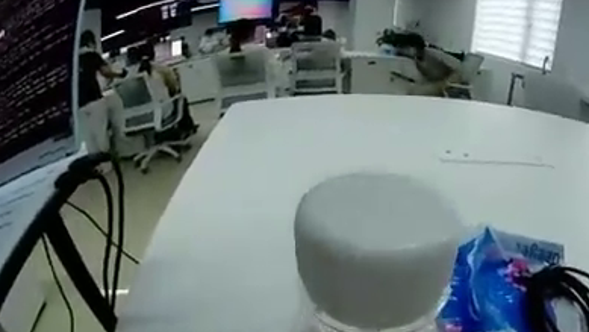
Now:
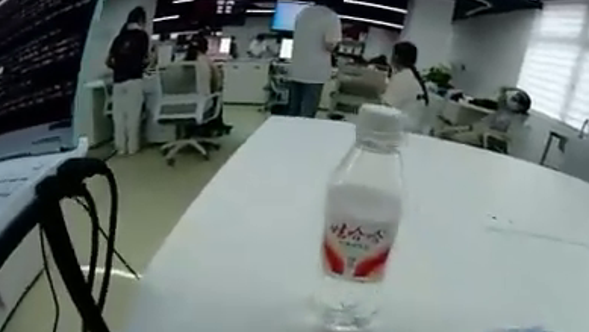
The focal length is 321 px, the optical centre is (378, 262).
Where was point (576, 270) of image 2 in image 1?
[533, 188]
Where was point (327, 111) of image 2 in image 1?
[288, 90]
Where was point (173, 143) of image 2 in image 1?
[144, 153]
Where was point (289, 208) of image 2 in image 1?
[262, 176]
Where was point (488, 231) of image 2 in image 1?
[444, 165]
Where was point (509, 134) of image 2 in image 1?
[471, 81]
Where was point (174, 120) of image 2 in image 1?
[139, 131]
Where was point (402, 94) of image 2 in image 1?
[358, 61]
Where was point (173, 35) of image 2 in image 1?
[123, 49]
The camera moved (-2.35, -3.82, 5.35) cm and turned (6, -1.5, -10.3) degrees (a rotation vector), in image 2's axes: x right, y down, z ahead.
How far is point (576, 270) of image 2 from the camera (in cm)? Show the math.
In image 1: (533, 188)
Lens distortion: too large to triangulate
Depth by eye ≈ 45.0 cm
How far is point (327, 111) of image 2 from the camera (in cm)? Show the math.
In image 1: (288, 90)
Lens distortion: too large to triangulate
Depth by eye ≈ 286.1 cm
